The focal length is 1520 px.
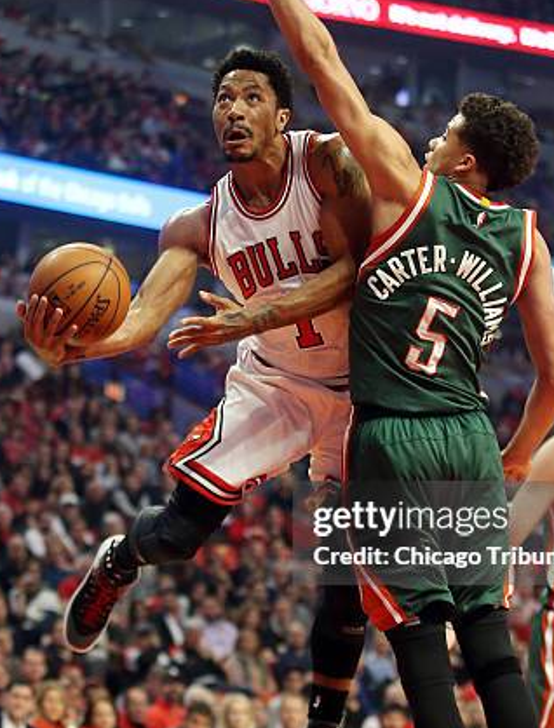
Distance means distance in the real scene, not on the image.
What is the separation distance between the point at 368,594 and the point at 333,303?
0.94 metres

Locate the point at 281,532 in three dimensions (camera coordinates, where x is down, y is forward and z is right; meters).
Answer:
(1.81, 16.39, 0.05)

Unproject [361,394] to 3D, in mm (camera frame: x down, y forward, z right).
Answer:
(94, 4690, 261)

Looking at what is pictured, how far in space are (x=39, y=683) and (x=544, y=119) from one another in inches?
913

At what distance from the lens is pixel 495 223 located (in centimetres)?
474

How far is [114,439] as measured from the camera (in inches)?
659

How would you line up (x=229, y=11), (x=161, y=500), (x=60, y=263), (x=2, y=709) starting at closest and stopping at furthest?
(x=60, y=263), (x=2, y=709), (x=161, y=500), (x=229, y=11)

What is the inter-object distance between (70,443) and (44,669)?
6.13 metres

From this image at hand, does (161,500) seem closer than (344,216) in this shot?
No

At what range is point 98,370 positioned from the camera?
20.2 metres

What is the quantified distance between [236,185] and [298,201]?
262mm

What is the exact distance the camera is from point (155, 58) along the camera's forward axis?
25468 mm

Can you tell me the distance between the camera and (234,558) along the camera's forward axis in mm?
14922

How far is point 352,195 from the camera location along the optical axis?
4.98 meters

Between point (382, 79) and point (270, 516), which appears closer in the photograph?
point (270, 516)

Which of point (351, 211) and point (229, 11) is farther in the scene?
point (229, 11)

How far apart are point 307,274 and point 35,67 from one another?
18.3 metres

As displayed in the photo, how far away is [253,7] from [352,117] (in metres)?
22.1

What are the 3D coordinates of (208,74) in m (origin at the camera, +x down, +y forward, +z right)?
(-4.99, 26.15, -1.18)

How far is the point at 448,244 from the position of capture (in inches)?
183

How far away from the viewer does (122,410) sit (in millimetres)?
18712

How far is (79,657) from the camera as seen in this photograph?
11.3 metres

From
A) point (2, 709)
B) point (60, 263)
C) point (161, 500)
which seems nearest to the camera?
point (60, 263)
